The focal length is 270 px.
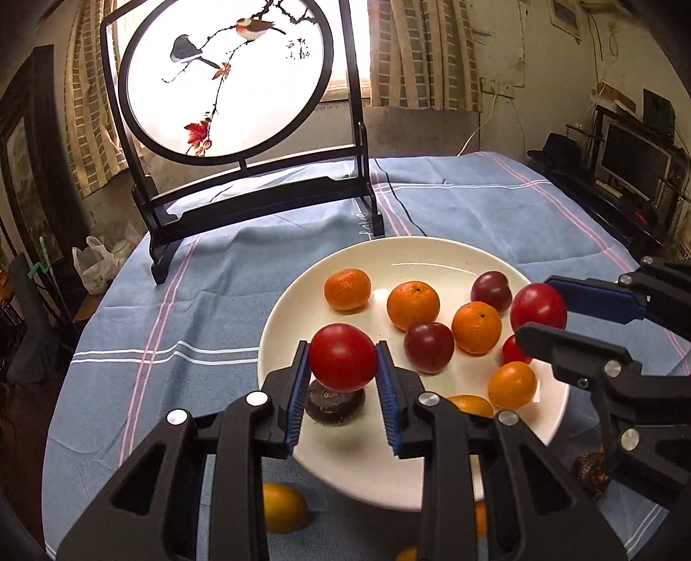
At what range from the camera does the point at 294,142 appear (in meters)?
0.93

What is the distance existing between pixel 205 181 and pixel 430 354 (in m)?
0.36

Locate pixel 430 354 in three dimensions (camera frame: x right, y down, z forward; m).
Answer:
(0.063, 0.050, 0.177)

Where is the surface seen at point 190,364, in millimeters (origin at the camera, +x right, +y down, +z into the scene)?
(-148, 79, 221)

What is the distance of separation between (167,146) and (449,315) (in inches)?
16.11

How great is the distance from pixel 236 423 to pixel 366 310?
19.4 cm

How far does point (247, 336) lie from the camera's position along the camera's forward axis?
9.82 inches

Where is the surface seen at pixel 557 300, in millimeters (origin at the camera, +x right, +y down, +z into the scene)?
(103, 8, 96)

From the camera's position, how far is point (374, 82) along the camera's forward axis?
0.69 meters

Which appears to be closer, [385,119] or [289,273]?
[289,273]

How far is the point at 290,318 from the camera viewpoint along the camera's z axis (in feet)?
0.75

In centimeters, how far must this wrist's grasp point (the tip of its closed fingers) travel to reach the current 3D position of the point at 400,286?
10.5

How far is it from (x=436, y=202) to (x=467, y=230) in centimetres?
9.1

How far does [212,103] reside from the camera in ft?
0.85

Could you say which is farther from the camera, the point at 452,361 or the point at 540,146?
the point at 540,146

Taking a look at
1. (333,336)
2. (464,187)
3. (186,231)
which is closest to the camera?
(333,336)

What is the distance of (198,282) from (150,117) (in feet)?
0.81

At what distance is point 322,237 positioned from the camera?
36.6 cm

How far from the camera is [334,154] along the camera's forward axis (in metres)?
0.34

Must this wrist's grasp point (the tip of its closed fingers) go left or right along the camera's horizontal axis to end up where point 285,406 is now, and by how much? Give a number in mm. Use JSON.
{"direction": "left", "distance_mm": 18}

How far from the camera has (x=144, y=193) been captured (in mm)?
306

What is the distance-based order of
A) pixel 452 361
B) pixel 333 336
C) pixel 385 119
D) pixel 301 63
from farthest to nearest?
pixel 385 119
pixel 301 63
pixel 452 361
pixel 333 336

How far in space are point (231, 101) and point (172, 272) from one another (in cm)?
26.2

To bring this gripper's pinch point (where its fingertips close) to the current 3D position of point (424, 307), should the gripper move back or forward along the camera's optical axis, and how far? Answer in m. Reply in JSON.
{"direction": "forward", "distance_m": 0.073}

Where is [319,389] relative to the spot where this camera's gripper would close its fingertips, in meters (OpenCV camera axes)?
(-0.015, 0.039, 0.045)

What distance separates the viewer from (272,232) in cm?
38.6
